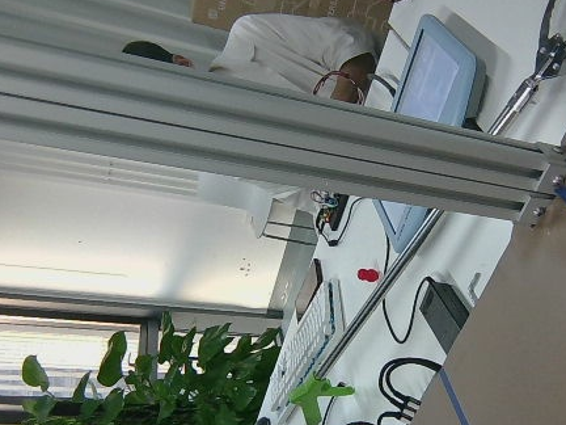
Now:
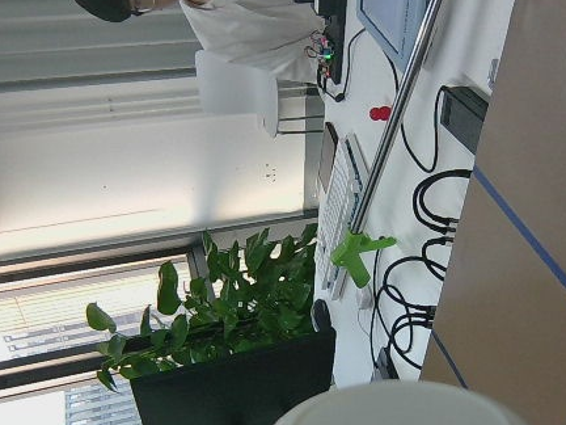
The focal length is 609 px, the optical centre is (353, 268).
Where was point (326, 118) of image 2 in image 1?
[316, 253]
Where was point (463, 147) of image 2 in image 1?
[434, 338]
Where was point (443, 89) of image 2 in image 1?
[428, 280]
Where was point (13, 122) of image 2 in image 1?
[10, 161]
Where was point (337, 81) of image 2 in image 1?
[334, 228]
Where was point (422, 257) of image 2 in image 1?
out of view
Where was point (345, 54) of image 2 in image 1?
[347, 208]
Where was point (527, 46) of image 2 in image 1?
[507, 293]
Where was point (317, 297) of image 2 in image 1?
[264, 414]
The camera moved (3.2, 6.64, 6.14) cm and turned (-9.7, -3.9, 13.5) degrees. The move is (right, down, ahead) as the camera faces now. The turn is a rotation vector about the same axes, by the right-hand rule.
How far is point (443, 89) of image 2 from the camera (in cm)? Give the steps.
Same point in image 1: (428, 280)
Lens distortion: small
With the camera's turn undone = (428, 280) rotated by (9.7, 3.9, -13.5) degrees = (460, 153)
Disparity in y = 153 − 89 = 64 px
Pixels from centre = 153 − 268 = -115 px
Depth = (focal length × move down − pixels from centre × move ahead) ÷ disparity = (609 × 6.64 − (-115) × 6.14) ÷ 64 = (4043.76 − (-706.1)) ÷ 64 = 4749.86 ÷ 64 = 74.2 cm
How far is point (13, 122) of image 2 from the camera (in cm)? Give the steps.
Same point in image 1: (10, 161)
Lens distortion: small
With the camera's turn undone = (10, 161) rotated by (9.7, 3.9, -13.5) degrees = (25, 137)
Disparity in y = 137 − 122 = 15 px
Pixels from centre = 137 − 268 = -131 px
Depth = (focal length × move down − pixels from centre × move ahead) ÷ disparity = (609 × 6.64 − (-131) × 6.14) ÷ 15 = (4043.76 − (-804.34)) ÷ 15 = 4848.1 ÷ 15 = 323.2 cm
